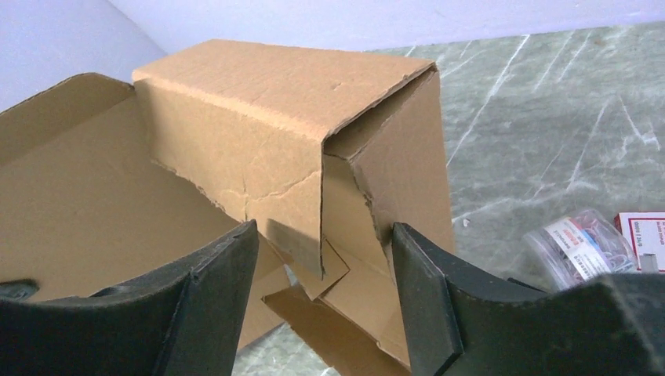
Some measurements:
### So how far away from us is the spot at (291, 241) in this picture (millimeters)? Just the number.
152

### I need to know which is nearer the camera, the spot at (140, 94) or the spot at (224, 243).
spot at (224, 243)

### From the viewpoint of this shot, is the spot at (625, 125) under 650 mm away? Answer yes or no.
Yes.

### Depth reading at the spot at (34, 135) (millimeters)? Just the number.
195

